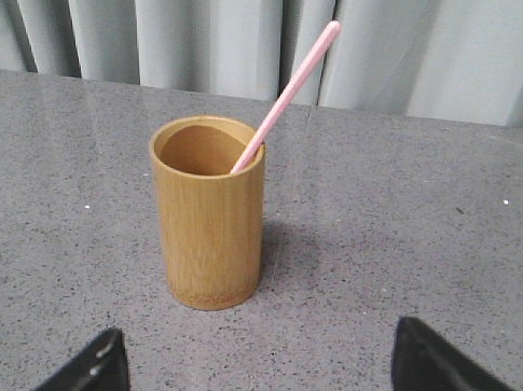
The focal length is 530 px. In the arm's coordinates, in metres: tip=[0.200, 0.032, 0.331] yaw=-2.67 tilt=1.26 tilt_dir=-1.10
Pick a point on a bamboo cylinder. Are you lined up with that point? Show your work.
Bamboo cylinder: at (208, 208)
Spot straight below the gripper: below the picture
Offset right in the picture ≈ -0.037 m
Offset up in the picture ≈ 0.203 m
Picture right, in the arm's axes = (cos(yaw), sin(yaw)) = (cos(-2.67), sin(-2.67)) = (-0.891, -0.454)
Picture up, in the arm's axes = (-sin(yaw), cos(yaw)) = (0.454, -0.891)
Move = offset right × picture right + offset up × picture up = -0.037 × (-0.891, -0.454) + 0.203 × (0.454, -0.891) = (0.125, -0.164) m
Goal = tip + move = (0.200, 0.032) + (0.125, -0.164) = (0.325, -0.132) m
Distance to move = √(0.125² + (-0.164)²) = 0.206 m
Lined up (within 0.02 m)? 0.206 ≥ 0.02, so no
